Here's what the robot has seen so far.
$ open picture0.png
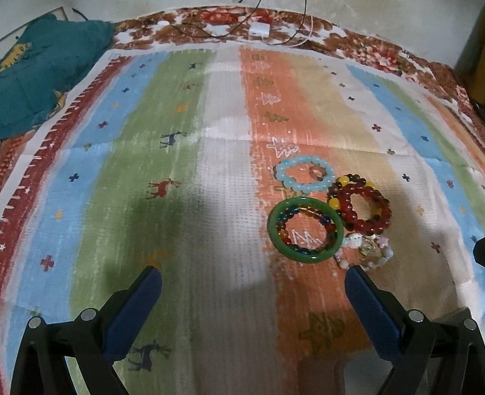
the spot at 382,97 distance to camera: 45.0 centimeters
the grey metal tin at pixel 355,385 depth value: 11.8 centimeters
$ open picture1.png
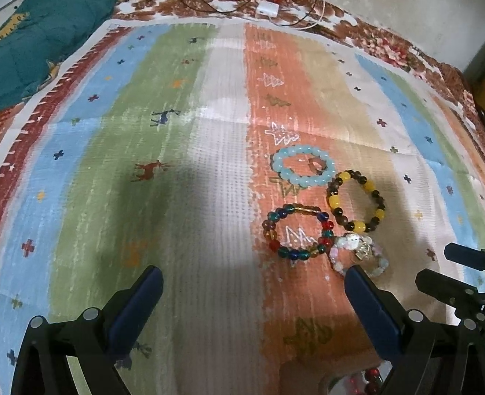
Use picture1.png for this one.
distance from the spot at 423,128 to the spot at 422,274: 42.7 centimeters
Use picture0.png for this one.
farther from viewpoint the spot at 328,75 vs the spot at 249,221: The spot at 328,75
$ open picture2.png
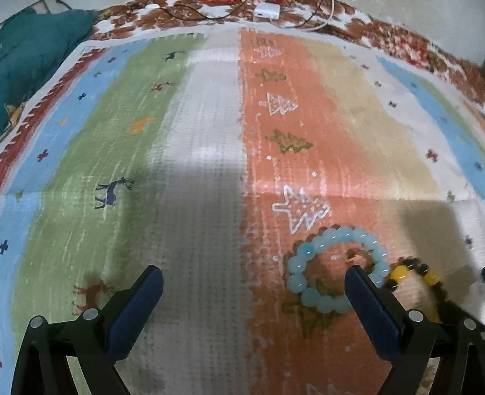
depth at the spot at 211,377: 9.4 centimeters
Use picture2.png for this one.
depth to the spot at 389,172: 18.6 centimeters
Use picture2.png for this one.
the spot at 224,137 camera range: 19.2 centimeters
